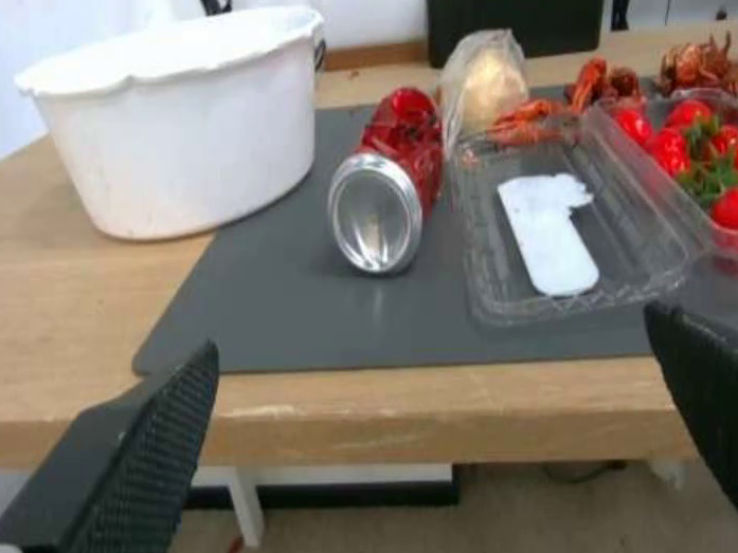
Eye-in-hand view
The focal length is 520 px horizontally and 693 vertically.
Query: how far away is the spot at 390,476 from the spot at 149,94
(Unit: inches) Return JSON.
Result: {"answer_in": 36.3}
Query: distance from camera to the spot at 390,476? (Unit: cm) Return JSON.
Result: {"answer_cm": 113.6}
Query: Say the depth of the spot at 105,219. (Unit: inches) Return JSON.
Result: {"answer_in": 15.5}
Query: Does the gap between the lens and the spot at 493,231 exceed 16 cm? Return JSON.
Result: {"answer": true}
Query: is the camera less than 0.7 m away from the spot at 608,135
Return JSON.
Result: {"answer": true}
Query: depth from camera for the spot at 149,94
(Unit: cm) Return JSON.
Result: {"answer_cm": 33.5}
